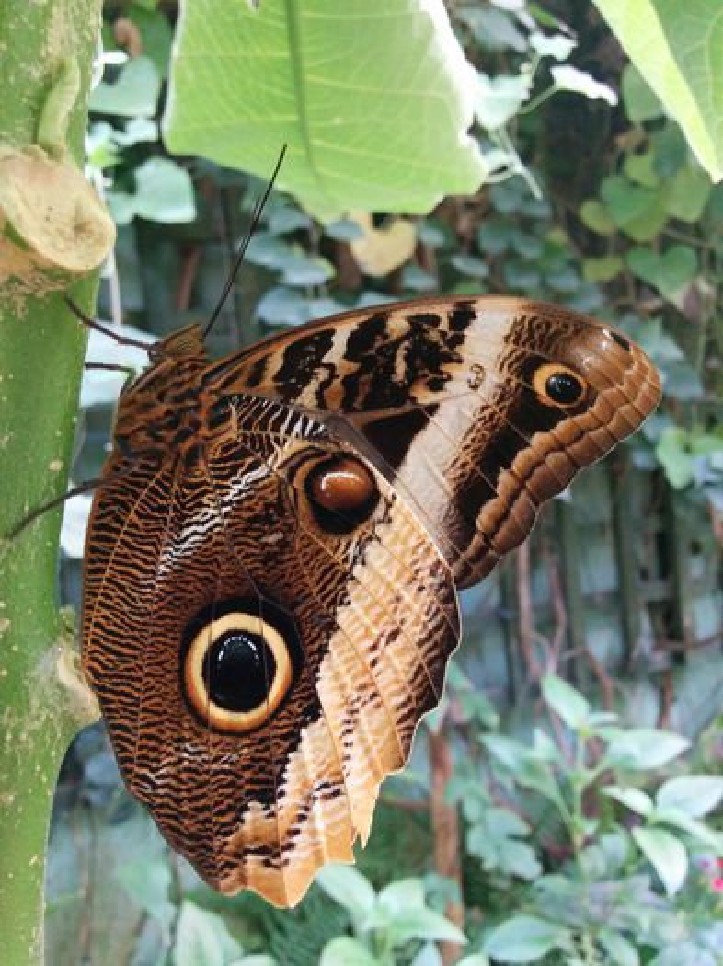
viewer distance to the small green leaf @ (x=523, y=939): 67 centimetres
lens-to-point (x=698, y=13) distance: 26 centimetres
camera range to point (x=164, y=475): 30 centimetres
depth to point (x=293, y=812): 30 centimetres
